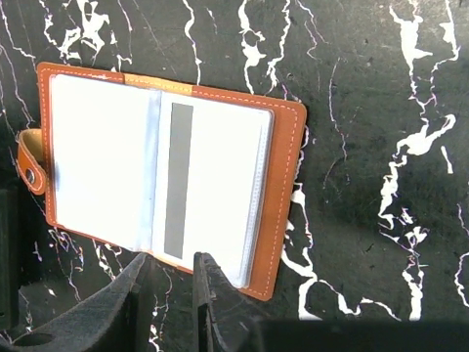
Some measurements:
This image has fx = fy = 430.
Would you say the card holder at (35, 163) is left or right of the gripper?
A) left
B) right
A) left
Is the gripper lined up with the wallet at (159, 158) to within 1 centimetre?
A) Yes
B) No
B) No
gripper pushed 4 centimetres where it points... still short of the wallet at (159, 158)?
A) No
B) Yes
B) Yes
